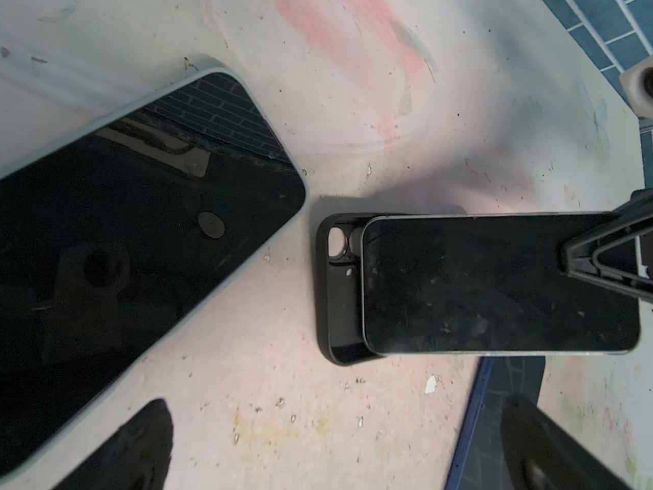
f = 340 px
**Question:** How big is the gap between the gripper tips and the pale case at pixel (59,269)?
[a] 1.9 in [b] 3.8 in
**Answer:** b

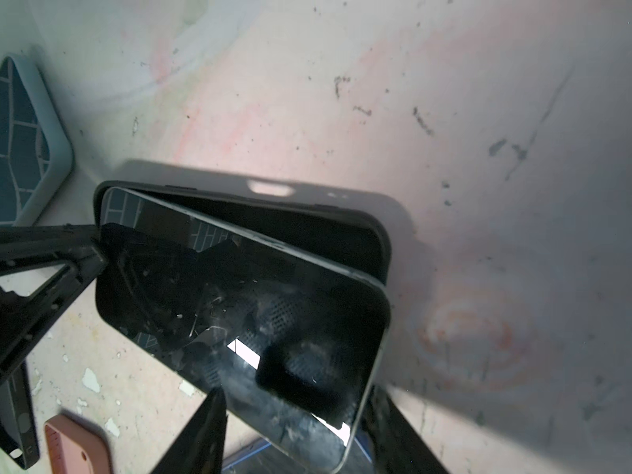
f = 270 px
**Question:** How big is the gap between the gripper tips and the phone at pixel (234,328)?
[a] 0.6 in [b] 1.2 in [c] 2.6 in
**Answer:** b

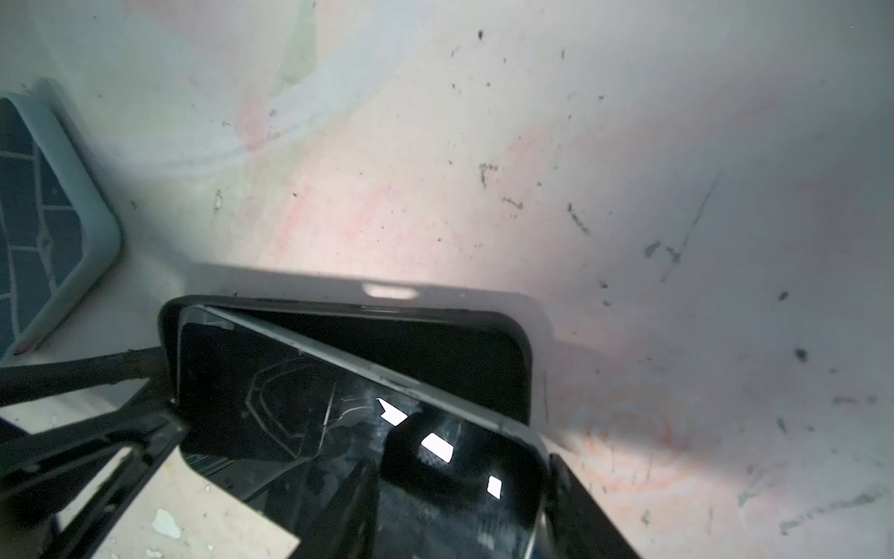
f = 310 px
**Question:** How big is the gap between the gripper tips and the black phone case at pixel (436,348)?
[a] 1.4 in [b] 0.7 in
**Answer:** a

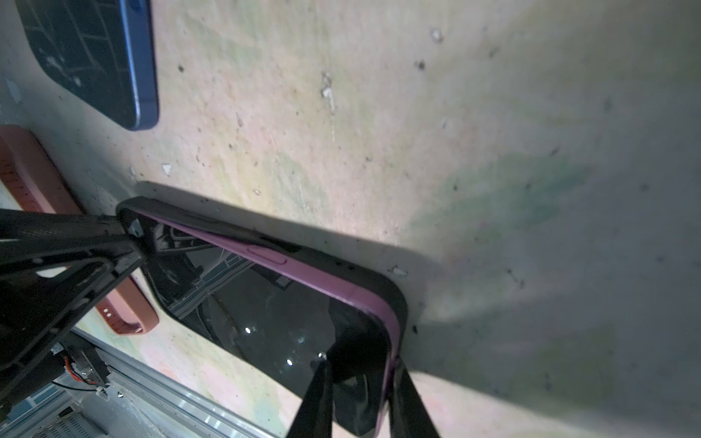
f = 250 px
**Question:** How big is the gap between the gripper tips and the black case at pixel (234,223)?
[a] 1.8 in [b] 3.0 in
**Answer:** b

